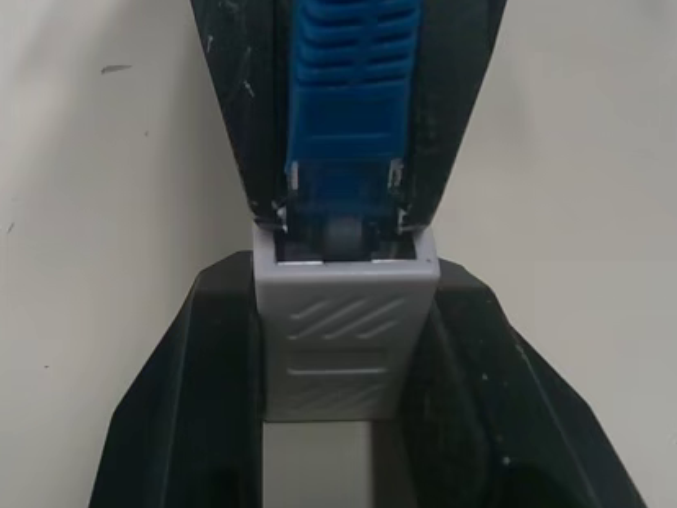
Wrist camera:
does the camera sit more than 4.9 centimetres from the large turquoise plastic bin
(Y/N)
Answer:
I can't find the large turquoise plastic bin in this picture.
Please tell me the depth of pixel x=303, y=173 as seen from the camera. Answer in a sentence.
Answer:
The distance between the camera and pixel x=303, y=173 comes out to 6.7 centimetres.
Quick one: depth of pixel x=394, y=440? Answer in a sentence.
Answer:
Pixel x=394, y=440 lies at roughly 9.3 centimetres from the camera.
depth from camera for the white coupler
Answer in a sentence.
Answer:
From where the picture was taken, the white coupler is about 7.7 centimetres away.
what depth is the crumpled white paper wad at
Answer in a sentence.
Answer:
I don't see a crumpled white paper wad.
